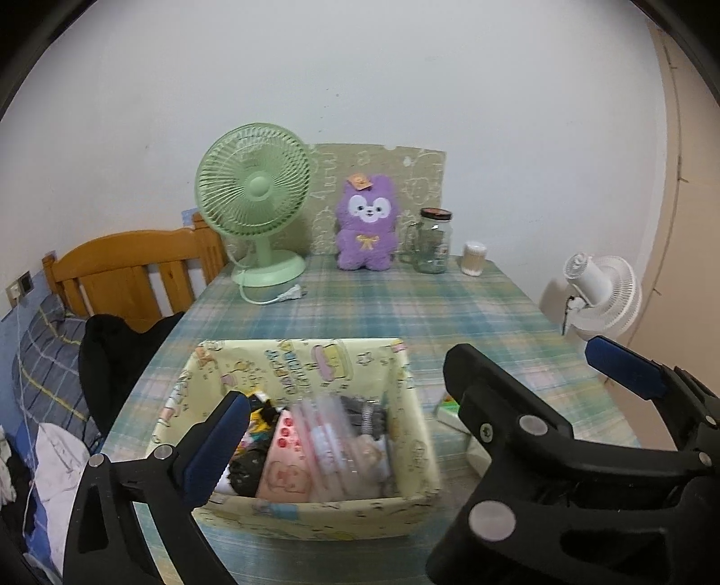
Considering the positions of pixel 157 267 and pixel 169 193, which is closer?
pixel 169 193

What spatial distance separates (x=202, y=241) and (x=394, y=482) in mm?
672

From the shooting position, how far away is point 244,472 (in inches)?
7.15

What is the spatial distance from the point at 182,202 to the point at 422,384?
708 mm

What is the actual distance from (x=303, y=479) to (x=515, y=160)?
31.59 inches

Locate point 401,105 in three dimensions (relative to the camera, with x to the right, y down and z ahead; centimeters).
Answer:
(8.8, -48.2, 50.0)

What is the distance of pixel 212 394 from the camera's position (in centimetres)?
23.2

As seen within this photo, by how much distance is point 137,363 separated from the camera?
0.616m

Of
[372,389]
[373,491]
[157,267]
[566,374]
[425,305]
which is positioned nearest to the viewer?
[373,491]

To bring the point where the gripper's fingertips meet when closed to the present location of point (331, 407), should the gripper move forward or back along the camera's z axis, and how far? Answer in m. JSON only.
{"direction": "forward", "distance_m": 0.097}

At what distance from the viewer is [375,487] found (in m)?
0.204

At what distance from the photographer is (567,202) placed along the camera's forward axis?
62.6 cm

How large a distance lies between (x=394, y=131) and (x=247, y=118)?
348 millimetres

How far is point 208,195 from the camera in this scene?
37.9 centimetres

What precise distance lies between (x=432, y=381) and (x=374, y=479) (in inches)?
6.29

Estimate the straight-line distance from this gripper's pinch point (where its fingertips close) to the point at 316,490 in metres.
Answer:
0.125

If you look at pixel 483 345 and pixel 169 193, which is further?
pixel 169 193

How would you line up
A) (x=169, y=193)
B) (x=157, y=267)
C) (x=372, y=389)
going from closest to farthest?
(x=372, y=389)
(x=169, y=193)
(x=157, y=267)

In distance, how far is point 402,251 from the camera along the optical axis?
2.302ft

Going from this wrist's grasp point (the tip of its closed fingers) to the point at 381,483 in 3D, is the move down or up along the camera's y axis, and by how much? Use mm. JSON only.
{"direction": "down", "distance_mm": 112}

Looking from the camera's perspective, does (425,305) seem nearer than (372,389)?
No

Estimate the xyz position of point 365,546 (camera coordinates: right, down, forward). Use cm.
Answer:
(0.2, 18.9, 16.8)

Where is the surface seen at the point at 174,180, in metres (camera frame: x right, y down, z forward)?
(-0.490, -0.350, 0.533)

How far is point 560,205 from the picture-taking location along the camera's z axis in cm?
63.2

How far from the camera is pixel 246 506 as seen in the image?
11.6cm

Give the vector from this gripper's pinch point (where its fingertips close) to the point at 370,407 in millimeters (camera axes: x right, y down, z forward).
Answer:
(7, 49, 112)

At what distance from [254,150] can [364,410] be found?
16.65 inches
